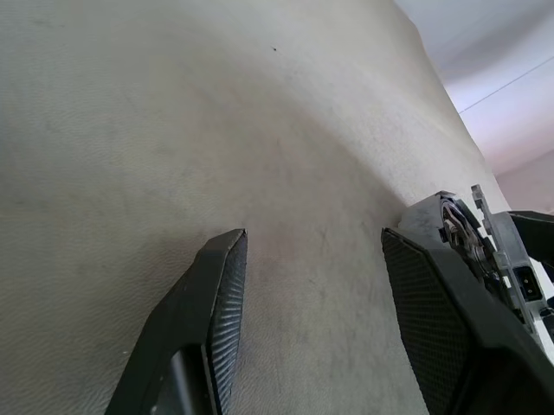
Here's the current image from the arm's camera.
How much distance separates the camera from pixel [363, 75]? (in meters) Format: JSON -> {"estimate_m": 0.307}
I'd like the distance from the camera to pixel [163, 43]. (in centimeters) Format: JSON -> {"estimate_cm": 13.3}
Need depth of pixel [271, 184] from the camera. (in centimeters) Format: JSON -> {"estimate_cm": 13.8}
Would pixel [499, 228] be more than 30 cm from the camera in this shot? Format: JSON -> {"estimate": false}
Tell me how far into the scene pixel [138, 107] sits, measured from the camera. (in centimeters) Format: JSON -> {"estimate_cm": 11.0}
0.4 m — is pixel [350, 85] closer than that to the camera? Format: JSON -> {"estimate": true}
